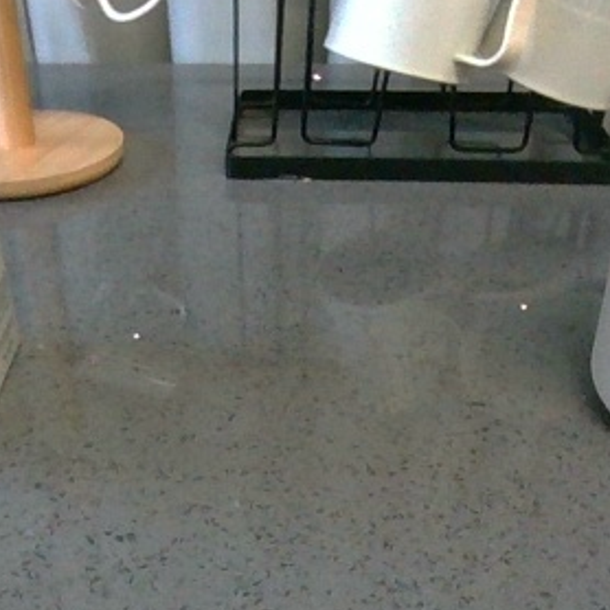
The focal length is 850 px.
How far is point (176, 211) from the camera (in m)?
0.475
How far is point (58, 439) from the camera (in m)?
0.306
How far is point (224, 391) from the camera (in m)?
0.328
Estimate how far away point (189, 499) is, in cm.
27.9
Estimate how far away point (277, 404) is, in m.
0.320
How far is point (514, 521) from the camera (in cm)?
26.9
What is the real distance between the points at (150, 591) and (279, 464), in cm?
6.9
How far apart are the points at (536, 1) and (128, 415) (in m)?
0.292
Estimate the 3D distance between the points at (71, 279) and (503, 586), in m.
0.252
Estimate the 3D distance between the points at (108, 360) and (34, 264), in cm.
9.8
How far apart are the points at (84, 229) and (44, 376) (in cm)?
14.2
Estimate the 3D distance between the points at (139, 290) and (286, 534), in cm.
17.7
